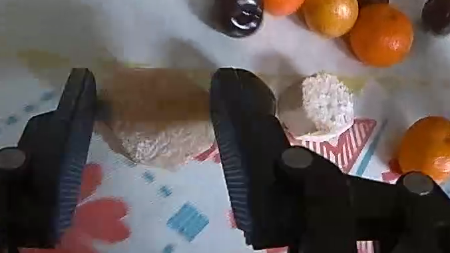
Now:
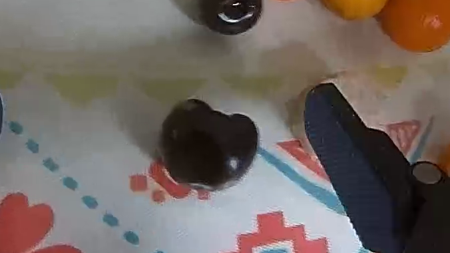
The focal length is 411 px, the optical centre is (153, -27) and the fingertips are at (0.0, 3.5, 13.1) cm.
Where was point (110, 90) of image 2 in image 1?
[143, 74]
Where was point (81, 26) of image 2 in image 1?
[116, 22]
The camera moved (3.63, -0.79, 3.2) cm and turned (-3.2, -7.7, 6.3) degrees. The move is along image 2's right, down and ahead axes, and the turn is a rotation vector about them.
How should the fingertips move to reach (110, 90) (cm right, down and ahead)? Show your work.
In image 1: (143, 74)
Lens distortion: small
Without the rotation = (143, 74) rotated by (3.2, 7.7, -6.3) degrees = (208, 48)
Parallax in x = 208 - 110 = 98 px
Pixels from centre = 208 - 153 = 55 px
Depth = (focal length * move right - pixels from centre * move ahead) / parallax = (411 * 3.63 - 55 * 3.2) / 98 = (1491.93 - 176) / 98 = 1315.93 / 98 = 13.4 cm
Right of the camera = (x - centre x) * depth / focal length = (110 - 153) * 13.4 / 411 = -1.4 cm
Down from the camera = (y - centre y) * depth / focal length = (90 - (-27)) * 13.4 / 411 = 3.8 cm
From the fingertips = (right, down, depth) - fingertips = (-1.4, 3.8, 13.4) - (0.0, 3.5, 13.1) = (-1.4, 0.3, 0.3) cm
Would closing now pinch that exact spot? yes
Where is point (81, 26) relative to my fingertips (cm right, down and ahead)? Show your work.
In image 1: (116, 22)
Lens distortion: small
Without the rotation = (116, 22) rotated by (3.2, 7.7, -6.3) degrees = (176, -1)
Parallax in x = 176 - 81 = 95 px
Pixels from centre = 176 - 153 = 23 px
Depth = (focal length * move right - pixels from centre * move ahead) / parallax = (411 * 3.63 - 23 * 3.2) / 95 = (1491.93 - 73.6) / 95 = 1418.33 / 95 = 14.9 cm
Right of the camera = (x - centre x) * depth / focal length = (81 - 153) * 14.9 / 411 = -2.6 cm
Down from the camera = (y - centre y) * depth / focal length = (26 - (-27)) * 14.9 / 411 = 1.9 cm
From the fingertips = (right, down, depth) - fingertips = (-2.6, 1.9, 14.9) - (0.0, 3.5, 13.1) = (-2.6, -1.6, 1.8) cm
Would closing now pinch that exact spot? no
